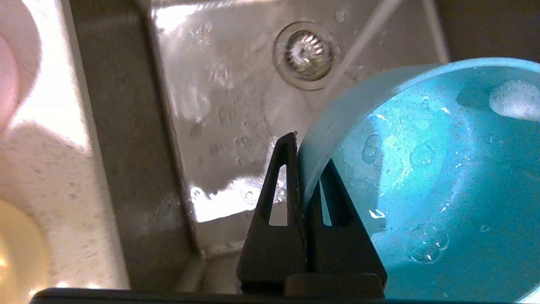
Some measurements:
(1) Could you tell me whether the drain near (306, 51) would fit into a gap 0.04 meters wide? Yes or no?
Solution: No.
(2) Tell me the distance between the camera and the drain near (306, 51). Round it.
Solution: It's 0.45 meters away.
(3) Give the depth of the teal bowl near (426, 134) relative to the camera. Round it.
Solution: Somewhere near 0.15 meters.
